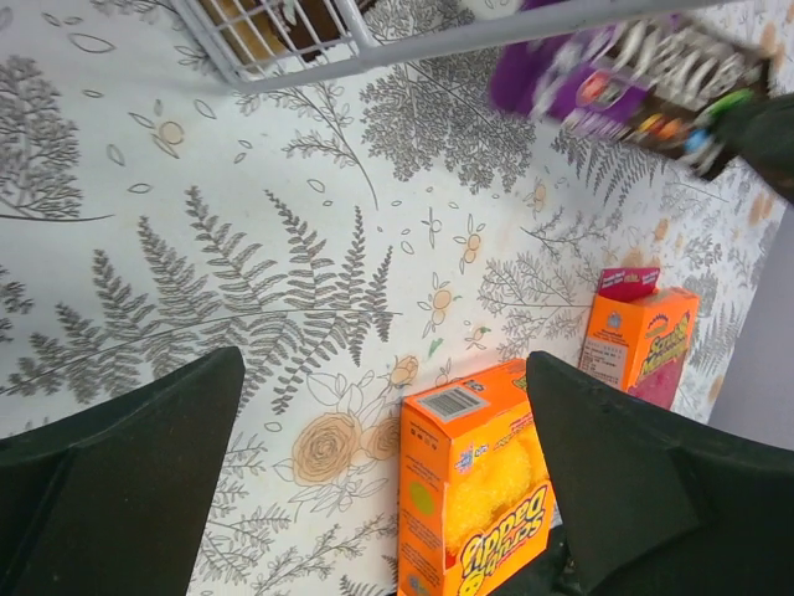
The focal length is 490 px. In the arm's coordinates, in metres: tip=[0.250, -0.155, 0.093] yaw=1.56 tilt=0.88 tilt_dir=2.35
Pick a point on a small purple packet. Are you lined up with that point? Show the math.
Small purple packet: at (646, 83)
Going straight down, the gripper lands at: (270, 306)
Error right in the picture ≈ 0.133 m
Error up in the picture ≈ 0.088 m
Picture right, in the arm's axes = (cos(yaw), sin(yaw)) = (cos(1.56), sin(1.56)) = (0.011, 1.000)
Picture up, in the arm's axes = (-sin(yaw), cos(yaw)) = (-1.000, 0.011)
Move = error right · picture right + error up · picture up = 0.133 · (0.011, 1.000) + 0.088 · (-1.000, 0.011) = (-0.087, 0.134) m
Goal = tip + move = (0.250, -0.155) + (-0.087, 0.134) = (0.163, -0.021) m
Length of the move = √((-0.087)² + 0.134²) = 0.160 m
Lined up (within 0.02 m)? 0.160 ≥ 0.02, so no
